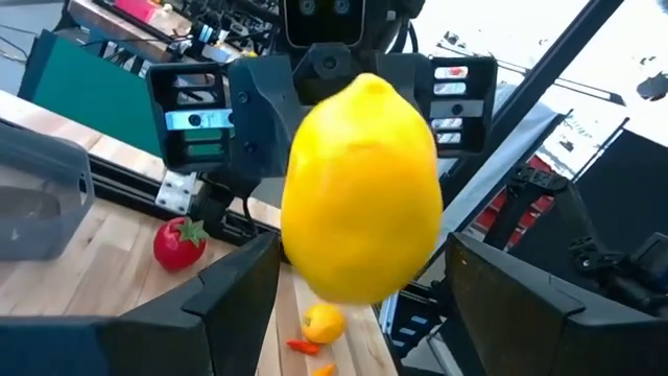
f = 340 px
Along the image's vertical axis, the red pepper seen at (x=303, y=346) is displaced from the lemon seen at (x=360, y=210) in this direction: down.
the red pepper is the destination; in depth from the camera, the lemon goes farther
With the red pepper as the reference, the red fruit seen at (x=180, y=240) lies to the left in the picture.
